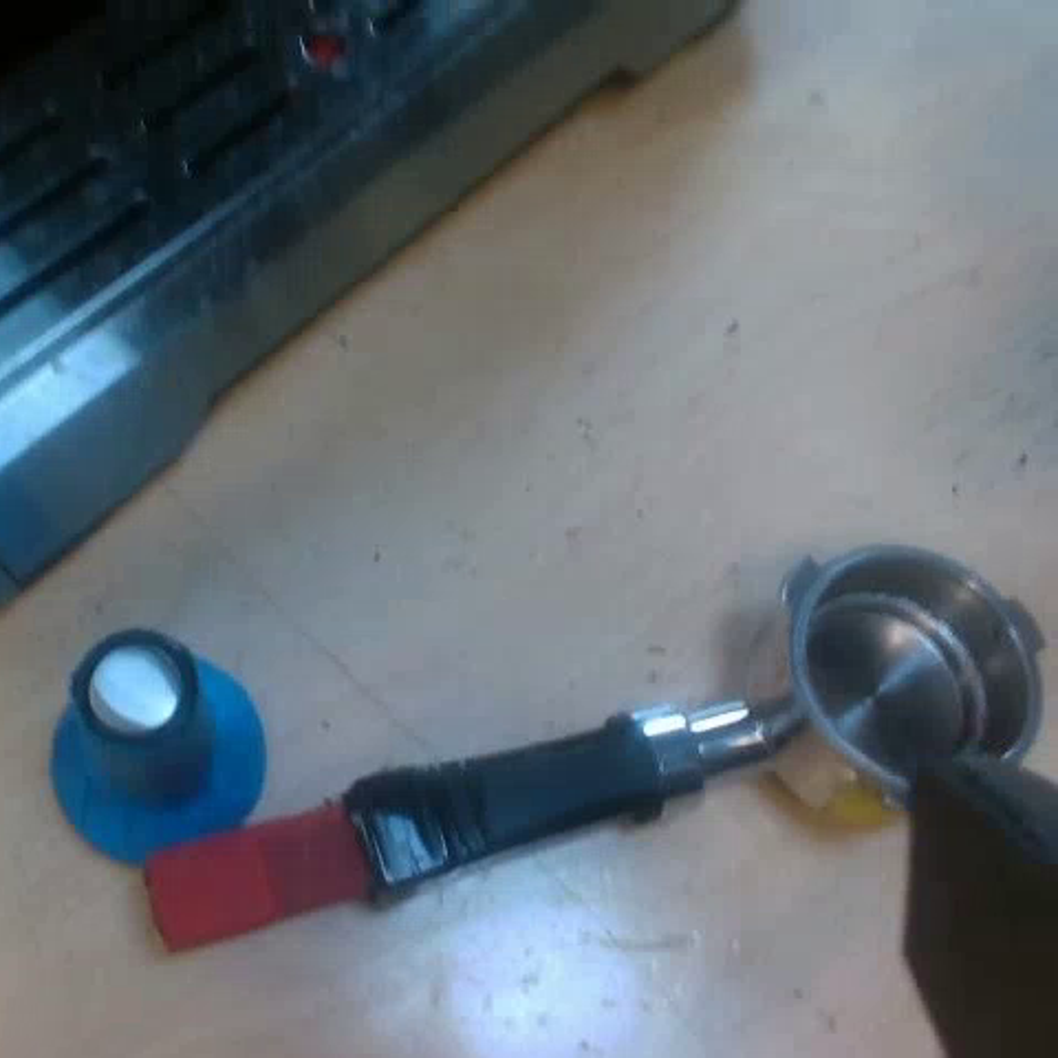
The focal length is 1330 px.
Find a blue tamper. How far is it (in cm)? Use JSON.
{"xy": [159, 737], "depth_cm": 25.9}
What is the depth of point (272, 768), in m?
0.325
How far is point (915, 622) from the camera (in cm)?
32.4
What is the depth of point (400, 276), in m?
0.373
